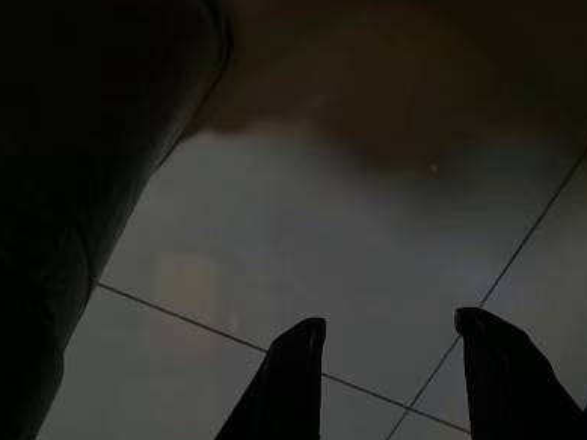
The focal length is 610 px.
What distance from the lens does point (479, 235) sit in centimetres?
62.6

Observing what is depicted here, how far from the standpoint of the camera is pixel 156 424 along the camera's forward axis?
679 mm

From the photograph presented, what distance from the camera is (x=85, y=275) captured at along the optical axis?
0.355 feet

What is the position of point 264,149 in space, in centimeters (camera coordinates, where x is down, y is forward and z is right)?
(-6.5, 57.0, -2.6)

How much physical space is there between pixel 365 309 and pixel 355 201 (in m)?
0.128

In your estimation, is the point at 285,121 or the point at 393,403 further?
the point at 393,403

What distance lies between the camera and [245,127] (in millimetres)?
560

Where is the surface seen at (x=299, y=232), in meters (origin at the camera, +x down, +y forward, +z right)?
(0.013, 0.608, 0.007)

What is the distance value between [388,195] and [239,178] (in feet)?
0.486

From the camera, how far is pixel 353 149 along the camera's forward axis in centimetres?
57.8

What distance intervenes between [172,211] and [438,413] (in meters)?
0.400

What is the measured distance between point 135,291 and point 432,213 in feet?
1.016

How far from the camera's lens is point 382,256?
0.627 meters

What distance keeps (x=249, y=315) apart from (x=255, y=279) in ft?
0.143

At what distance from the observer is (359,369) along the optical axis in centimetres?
67.9

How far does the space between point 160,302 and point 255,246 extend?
0.113 meters

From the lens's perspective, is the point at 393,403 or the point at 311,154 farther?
the point at 393,403

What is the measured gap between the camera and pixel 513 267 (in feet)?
2.119

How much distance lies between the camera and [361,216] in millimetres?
606

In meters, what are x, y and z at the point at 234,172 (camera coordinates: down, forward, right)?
(-0.045, 0.576, -0.054)
